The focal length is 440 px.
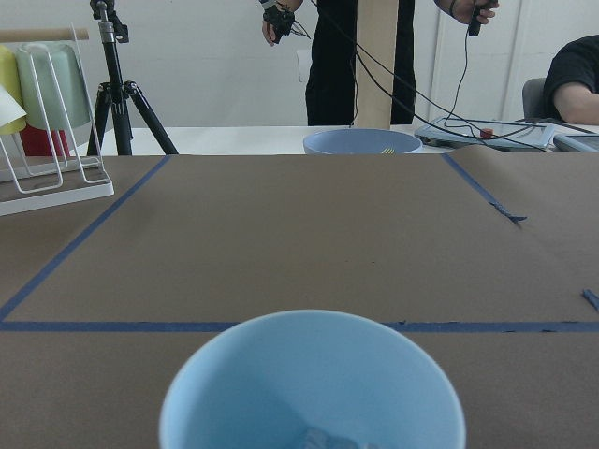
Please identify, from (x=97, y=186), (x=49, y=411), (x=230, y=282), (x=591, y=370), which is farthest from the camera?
(x=97, y=186)

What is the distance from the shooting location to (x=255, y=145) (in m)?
1.097

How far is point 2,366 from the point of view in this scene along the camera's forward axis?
9.79 inches

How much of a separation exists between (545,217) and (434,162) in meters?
0.196

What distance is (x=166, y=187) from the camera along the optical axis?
51.6 centimetres

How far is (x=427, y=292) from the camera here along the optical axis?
0.312 m

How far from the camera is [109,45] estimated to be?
74.0 cm

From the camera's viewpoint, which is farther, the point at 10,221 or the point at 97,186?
the point at 97,186

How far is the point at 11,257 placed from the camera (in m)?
0.365

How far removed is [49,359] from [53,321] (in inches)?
1.54

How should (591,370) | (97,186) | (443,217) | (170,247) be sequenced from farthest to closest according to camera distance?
(97,186) → (443,217) → (170,247) → (591,370)

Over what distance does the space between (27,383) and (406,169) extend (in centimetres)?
46.6

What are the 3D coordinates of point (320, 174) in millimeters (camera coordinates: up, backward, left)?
(67, -555, -26)

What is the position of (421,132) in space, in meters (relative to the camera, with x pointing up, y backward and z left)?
(0.235, -1.081, -0.302)

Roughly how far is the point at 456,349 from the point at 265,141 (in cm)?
93.6

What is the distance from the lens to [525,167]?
1.865 ft

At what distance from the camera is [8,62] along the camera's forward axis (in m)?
0.455

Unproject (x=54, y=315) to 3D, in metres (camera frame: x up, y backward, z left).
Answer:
(-0.060, -0.292, 0.165)

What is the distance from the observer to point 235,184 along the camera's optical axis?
0.523 m

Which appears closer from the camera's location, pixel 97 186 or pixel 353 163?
pixel 97 186

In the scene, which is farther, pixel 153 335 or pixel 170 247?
pixel 170 247

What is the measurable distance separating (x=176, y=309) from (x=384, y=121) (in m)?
1.006

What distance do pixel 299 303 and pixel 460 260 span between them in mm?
142
